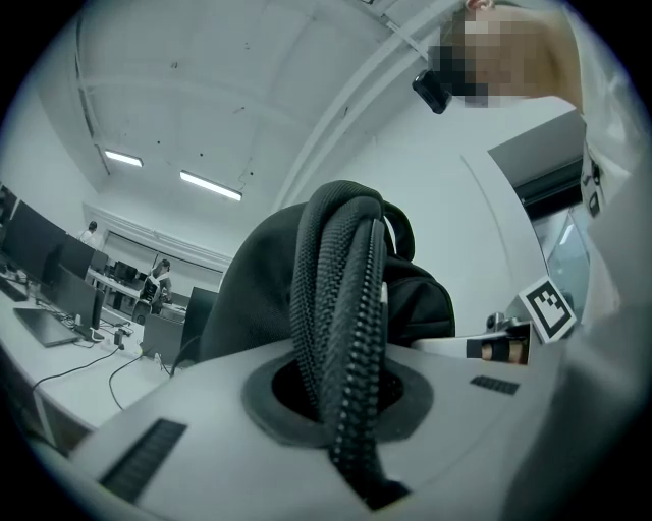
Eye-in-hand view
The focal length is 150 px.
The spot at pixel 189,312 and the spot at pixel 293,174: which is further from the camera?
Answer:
The spot at pixel 293,174
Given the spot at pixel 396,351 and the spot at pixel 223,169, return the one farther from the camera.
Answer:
The spot at pixel 223,169
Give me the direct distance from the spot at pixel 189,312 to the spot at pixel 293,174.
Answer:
179 centimetres
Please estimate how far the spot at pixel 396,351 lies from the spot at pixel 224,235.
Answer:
350 centimetres
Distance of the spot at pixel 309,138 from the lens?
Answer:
132 centimetres
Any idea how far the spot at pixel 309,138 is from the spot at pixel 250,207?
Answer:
221 centimetres
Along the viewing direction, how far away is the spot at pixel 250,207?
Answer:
297 centimetres
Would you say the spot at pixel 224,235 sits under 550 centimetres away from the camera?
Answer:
Yes
